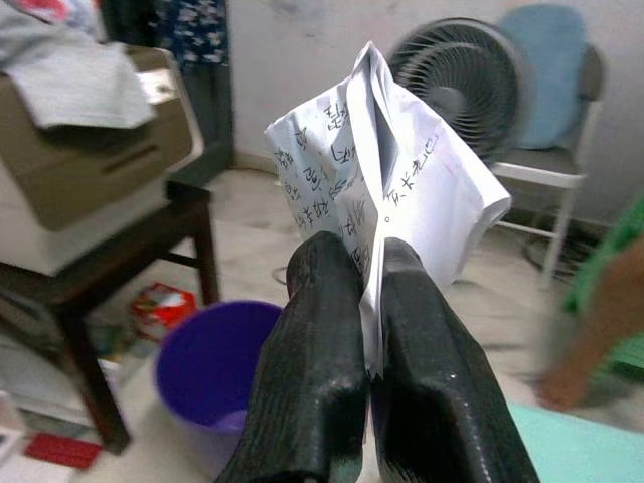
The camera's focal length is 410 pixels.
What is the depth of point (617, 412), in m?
0.976
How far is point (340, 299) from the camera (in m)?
0.066
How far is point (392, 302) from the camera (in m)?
0.065
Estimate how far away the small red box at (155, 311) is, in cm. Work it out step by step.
Real span ≈ 14.7 cm
Opposite edges: (135, 329), (181, 290)
Span in pixels = √((181 - 135)² + (329 - 290)²) = 60 px
Distance = focal length × real span / span in pixels = 410 × 14.7 / 60 = 100.5 cm
